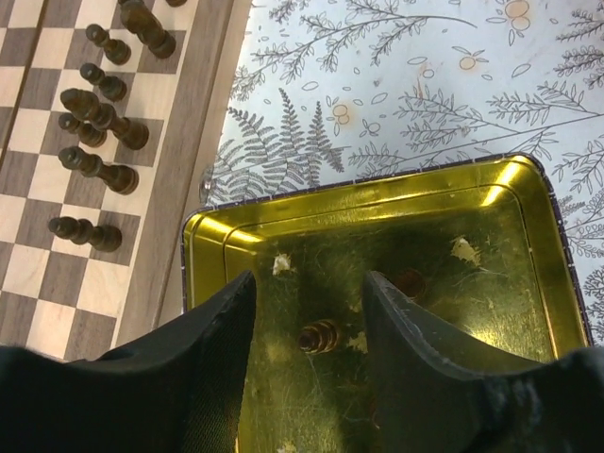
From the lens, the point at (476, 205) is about 8.5 inches away.
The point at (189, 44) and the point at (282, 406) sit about 8.9 inches from each other.
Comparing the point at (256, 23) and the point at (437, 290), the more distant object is the point at (256, 23).
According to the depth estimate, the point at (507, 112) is 8.9 inches from the camera.
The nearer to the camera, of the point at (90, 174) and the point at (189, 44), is the point at (90, 174).
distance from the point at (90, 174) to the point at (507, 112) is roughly 9.1 inches
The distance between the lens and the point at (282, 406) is 8.9 inches.
